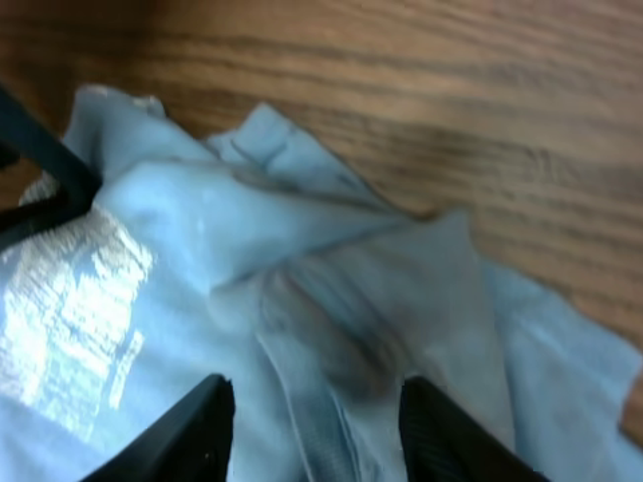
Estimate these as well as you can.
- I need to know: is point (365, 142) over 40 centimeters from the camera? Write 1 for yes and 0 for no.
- 0
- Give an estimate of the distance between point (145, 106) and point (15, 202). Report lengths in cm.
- 8.7 centimeters
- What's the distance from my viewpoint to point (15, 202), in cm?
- 19.8 centimeters
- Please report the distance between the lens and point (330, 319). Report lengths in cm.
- 14.0 centimeters
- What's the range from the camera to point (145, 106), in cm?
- 16.6 centimeters
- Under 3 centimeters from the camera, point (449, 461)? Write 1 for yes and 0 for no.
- 0
